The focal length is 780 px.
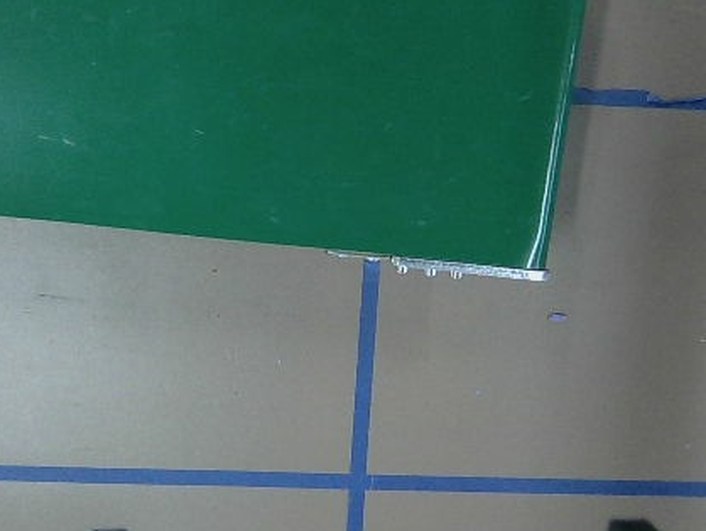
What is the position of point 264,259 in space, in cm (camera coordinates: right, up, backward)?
(-5.2, 0.3, -45.7)

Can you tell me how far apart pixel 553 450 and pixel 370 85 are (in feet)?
0.859

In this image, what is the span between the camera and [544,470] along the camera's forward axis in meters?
0.499

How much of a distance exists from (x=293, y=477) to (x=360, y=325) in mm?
105

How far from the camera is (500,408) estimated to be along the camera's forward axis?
0.488 meters

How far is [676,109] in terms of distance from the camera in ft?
1.520

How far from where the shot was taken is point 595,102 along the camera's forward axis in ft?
1.502

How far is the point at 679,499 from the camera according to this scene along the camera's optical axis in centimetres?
51.2

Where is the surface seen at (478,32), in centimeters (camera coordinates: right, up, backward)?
(6.1, 11.2, -37.8)

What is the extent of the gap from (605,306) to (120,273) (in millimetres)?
291

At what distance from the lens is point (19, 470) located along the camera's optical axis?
46.8 cm

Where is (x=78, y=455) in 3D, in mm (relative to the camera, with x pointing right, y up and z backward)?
(-167, -116, -469)

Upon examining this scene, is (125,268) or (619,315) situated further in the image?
(619,315)

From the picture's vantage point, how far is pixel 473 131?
0.386 metres

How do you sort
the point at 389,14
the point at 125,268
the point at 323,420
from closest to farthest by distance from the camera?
the point at 389,14, the point at 125,268, the point at 323,420

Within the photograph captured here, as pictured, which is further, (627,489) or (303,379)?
(627,489)

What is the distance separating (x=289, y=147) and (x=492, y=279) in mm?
161

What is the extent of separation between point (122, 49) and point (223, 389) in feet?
0.685

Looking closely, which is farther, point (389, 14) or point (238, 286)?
point (238, 286)

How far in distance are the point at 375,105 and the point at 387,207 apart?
1.96 inches

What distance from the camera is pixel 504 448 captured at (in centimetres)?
49.4

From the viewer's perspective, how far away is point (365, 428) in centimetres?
48.3

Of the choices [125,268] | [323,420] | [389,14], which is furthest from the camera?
[323,420]
